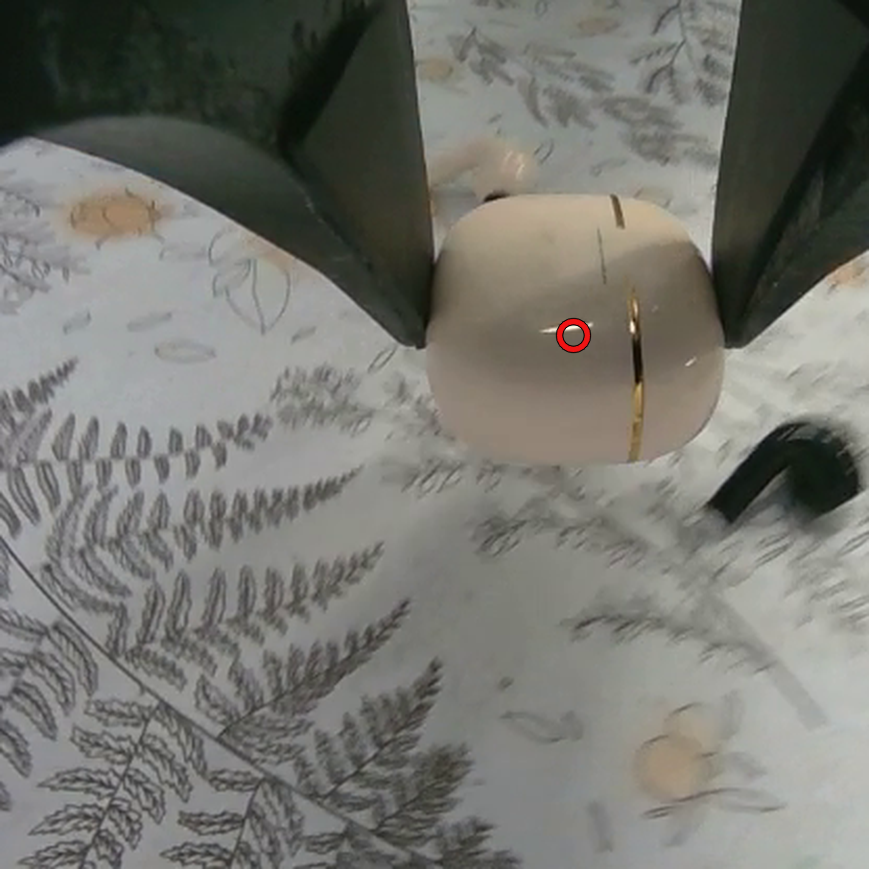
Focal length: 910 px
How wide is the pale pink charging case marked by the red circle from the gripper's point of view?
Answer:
4.1cm or so.
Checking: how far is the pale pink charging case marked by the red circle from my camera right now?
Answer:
Somewhere near 12.5cm.
